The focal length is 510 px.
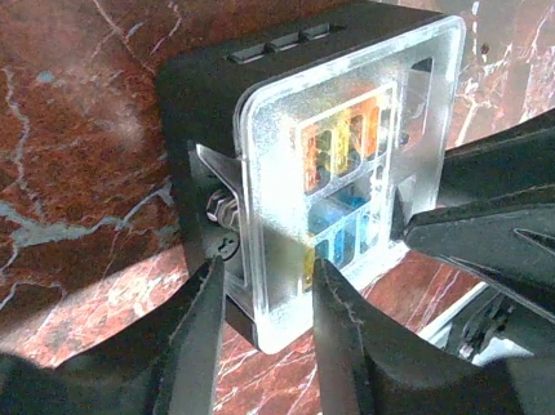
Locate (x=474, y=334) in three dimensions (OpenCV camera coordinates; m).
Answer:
(0.160, 0.103, 0.411)

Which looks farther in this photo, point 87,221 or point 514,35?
point 514,35

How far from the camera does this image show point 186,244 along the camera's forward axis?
154mm

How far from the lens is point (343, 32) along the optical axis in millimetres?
136

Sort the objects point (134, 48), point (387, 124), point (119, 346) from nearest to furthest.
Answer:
1. point (119, 346)
2. point (134, 48)
3. point (387, 124)

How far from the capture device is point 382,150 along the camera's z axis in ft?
0.493

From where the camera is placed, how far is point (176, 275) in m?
0.161

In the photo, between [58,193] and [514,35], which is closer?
[58,193]

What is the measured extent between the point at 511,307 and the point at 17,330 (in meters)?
0.400

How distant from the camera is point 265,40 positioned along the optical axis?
129 mm

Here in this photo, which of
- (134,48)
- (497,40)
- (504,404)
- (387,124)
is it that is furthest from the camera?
(497,40)

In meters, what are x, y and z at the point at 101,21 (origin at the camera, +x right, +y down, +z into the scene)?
(-0.039, -0.042, 0.111)

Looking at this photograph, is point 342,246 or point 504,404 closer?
point 504,404

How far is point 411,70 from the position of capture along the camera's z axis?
0.143 metres

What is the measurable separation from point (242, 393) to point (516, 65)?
228 mm

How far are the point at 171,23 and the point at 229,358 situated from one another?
5.17 inches

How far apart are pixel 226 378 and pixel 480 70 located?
19.1 cm

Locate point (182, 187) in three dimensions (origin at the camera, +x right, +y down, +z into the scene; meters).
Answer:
(-0.026, -0.005, 0.137)

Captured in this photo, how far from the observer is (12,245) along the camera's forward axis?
118 millimetres

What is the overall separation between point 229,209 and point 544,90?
0.283m

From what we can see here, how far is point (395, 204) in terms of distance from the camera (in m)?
0.169

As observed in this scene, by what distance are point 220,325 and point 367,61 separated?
0.078 meters

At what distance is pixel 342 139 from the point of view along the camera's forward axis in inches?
5.28
